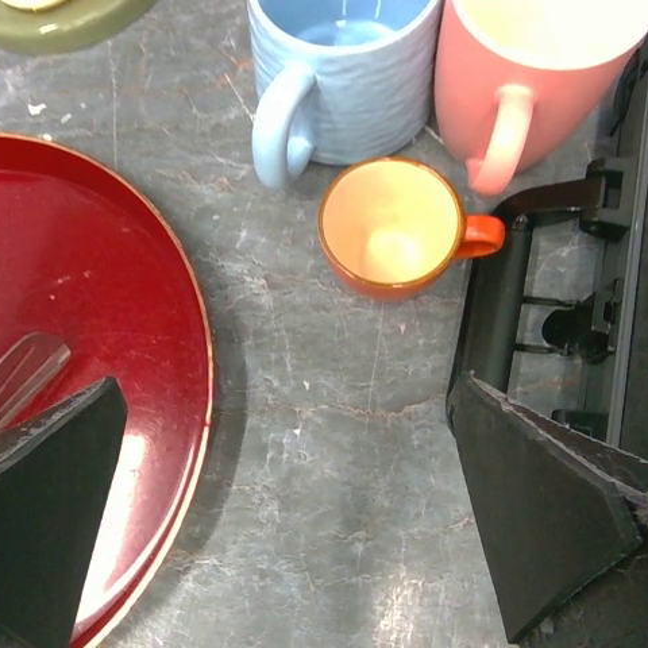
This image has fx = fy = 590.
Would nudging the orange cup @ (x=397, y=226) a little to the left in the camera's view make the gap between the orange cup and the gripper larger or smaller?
smaller
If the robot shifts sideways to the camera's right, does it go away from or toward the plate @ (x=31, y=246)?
away from
